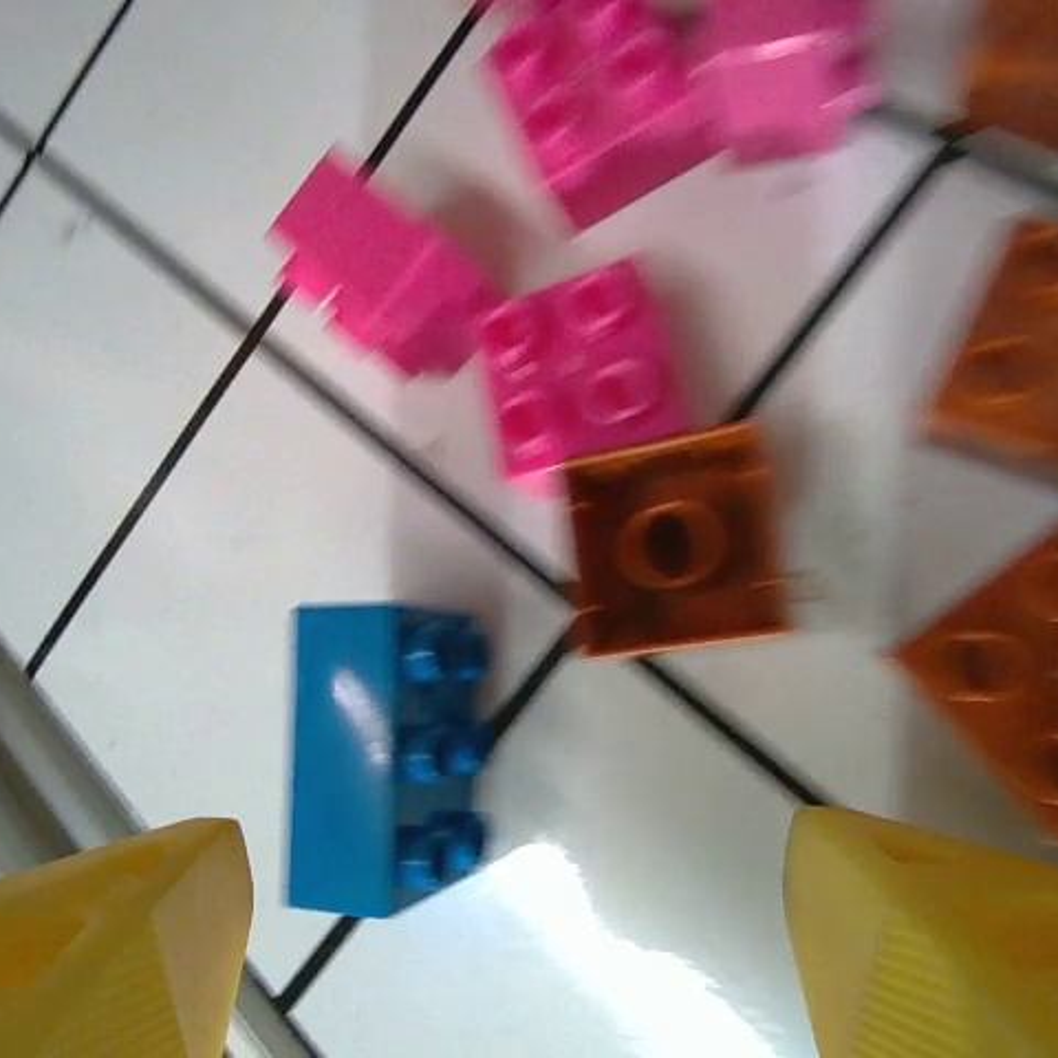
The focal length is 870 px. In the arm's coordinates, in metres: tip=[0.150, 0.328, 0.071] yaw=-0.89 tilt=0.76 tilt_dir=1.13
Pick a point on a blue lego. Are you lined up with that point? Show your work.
Blue lego: pixel (380, 761)
Where the gripper would land if lowered vertically: (645, 805)
Error right in the image ≈ -0.033 m
Error up in the image ≈ 0.009 m
Image right, in the arm's axes = (cos(yaw), sin(yaw)) = (cos(-0.89), sin(-0.89)) = (0.629, -0.777)
Image up, in the arm's axes = (-sin(yaw), cos(yaw)) = (0.777, 0.629)
Move = error right × image right + error up × image up = -0.033 × (0.629, -0.777) + 0.009 × (0.777, 0.629) = (-0.014, 0.031) m
Target = tip + move = (0.150, 0.328) + (-0.014, 0.031) = (0.136, 0.359) m
Length of the move = √((-0.014)² + 0.031²) = 0.034 m
Lined up (within 0.02 m)? 0.034 ≥ 0.02, so no
